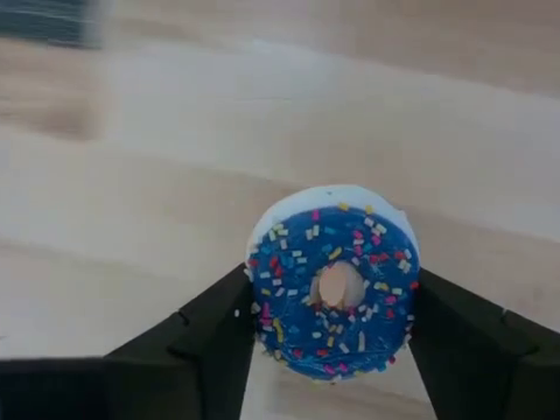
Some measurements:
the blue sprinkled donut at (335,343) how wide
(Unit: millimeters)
approx. 39 mm
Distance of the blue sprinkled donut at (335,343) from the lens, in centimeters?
approx. 8.9 cm
